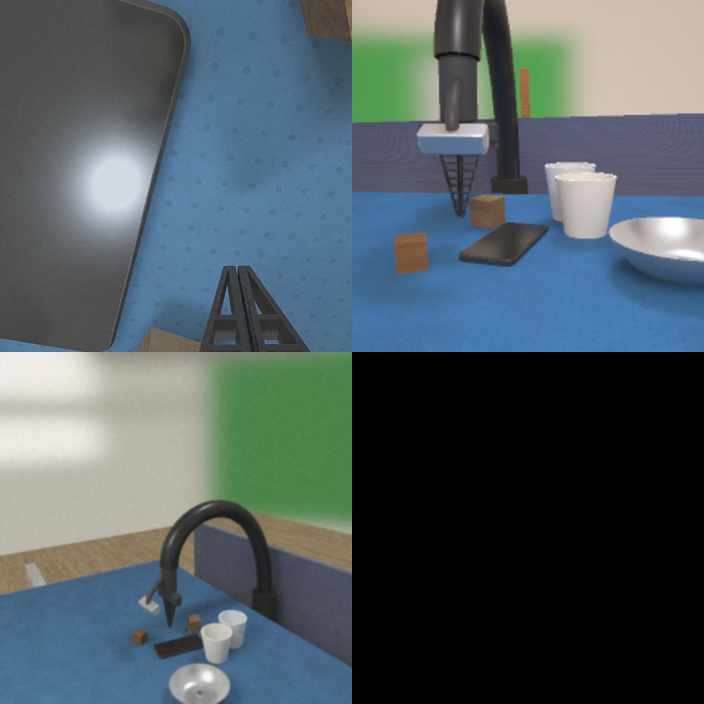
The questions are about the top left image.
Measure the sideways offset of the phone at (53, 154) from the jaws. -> 58 millimeters to the left
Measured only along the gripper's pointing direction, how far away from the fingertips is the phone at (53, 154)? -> 23 millimeters
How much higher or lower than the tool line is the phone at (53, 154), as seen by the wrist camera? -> 30 millimeters up
